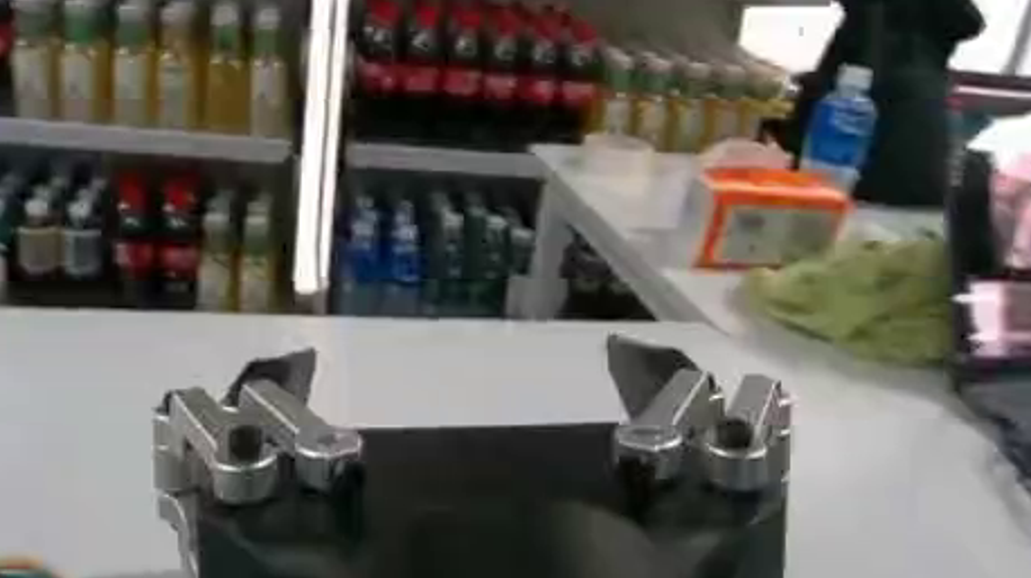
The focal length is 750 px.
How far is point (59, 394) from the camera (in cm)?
42.8
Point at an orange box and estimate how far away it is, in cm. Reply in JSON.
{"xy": [761, 219], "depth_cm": 75.2}
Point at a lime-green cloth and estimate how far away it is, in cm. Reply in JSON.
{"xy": [861, 295], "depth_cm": 63.0}
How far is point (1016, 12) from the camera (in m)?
2.119
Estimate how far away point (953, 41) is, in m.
1.222
